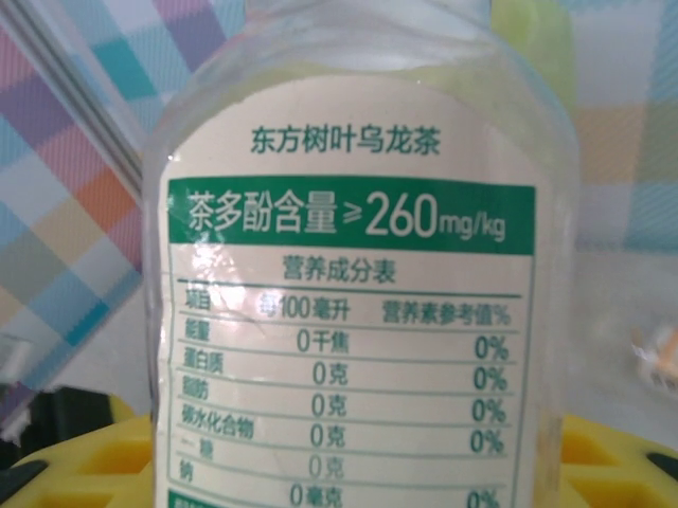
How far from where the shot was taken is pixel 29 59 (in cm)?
63.6

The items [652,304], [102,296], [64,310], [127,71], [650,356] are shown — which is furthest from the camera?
[102,296]

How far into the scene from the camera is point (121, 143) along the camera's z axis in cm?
74.7

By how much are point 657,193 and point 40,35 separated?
33.35 inches

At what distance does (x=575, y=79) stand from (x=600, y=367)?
0.267 metres

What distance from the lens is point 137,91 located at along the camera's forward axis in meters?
0.648

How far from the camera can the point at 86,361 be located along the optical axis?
24.48 inches

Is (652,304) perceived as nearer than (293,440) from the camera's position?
No

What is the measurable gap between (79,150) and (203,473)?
81.1 cm

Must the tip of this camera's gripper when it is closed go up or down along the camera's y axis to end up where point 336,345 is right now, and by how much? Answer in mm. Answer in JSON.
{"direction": "up", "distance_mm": 24}

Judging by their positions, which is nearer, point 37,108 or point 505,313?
point 505,313

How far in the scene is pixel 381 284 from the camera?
0.052 meters

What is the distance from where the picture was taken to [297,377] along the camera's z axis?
0.051 metres

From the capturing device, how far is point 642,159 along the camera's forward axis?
1.330 feet

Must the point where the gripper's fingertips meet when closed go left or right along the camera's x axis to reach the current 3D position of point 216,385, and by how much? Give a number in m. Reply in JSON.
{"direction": "left", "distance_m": 0.016}

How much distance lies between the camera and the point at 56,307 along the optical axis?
0.698m

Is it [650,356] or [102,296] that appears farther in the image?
[102,296]

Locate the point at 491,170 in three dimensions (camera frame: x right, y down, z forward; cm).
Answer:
(2.0, -1.1, 5.3)

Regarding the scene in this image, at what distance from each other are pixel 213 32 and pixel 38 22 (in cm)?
32.1

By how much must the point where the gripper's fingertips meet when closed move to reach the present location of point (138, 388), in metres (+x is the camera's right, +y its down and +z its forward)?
(-0.260, 0.142, 0.454)

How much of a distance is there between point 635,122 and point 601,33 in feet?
0.301

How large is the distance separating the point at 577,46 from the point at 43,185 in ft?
2.470

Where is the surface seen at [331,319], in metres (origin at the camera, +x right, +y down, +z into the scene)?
(0.000, 0.008, 0.052)

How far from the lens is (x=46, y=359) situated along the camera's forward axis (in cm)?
69.0

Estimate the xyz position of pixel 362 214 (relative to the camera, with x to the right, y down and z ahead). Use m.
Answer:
(0.004, -0.005, 0.052)

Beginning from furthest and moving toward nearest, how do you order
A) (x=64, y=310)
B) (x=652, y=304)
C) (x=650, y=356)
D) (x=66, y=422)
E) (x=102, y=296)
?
(x=102, y=296) > (x=64, y=310) > (x=652, y=304) > (x=650, y=356) > (x=66, y=422)

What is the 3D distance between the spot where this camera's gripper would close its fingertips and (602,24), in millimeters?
409
